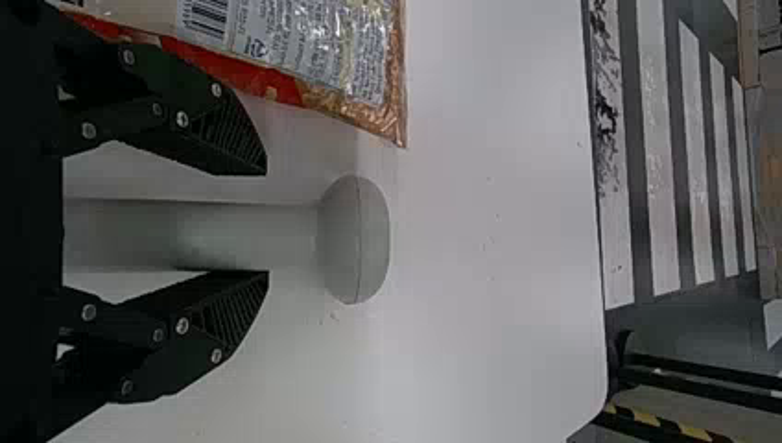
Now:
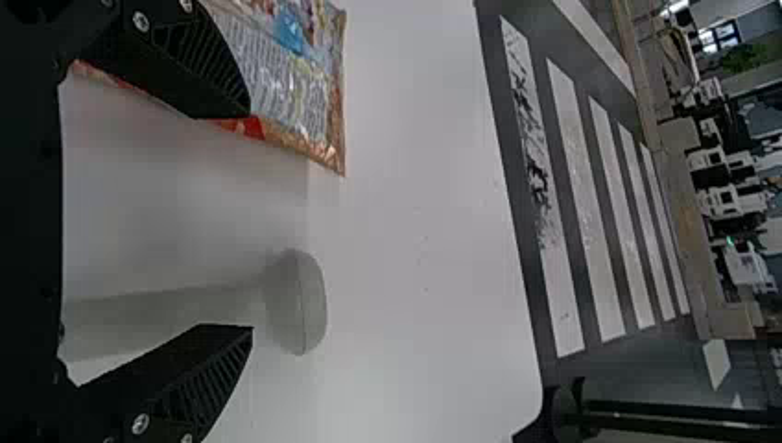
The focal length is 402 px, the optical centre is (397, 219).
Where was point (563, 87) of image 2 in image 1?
[650, 10]
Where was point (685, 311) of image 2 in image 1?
[750, 267]
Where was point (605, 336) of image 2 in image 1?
[658, 291]
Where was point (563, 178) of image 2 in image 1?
[635, 118]
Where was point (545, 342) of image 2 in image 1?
hidden
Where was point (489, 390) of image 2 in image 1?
[552, 387]
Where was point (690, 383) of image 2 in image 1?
[743, 342]
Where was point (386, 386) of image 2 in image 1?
[440, 394]
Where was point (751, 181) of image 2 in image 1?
out of view
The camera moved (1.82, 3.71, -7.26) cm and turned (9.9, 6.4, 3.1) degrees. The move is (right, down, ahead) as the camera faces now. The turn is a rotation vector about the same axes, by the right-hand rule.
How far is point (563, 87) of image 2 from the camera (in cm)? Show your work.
In image 1: (650, 10)
Lens distortion: small
Corrected for the turn = (650, 10) rotated by (-9.9, -6.4, -3.1) degrees = (568, 90)
Disparity in x = 568 − 563 = 5 px, too small to triangulate
Depth ≈ 343.1 cm
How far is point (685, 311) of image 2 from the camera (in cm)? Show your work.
In image 1: (750, 267)
Lens distortion: small
Corrected for the turn = (750, 267) rotated by (-9.9, -6.4, -3.1) degrees = (690, 315)
Disparity in x = 690 − 685 = 5 px, too small to triangulate
Depth ≈ 492.4 cm
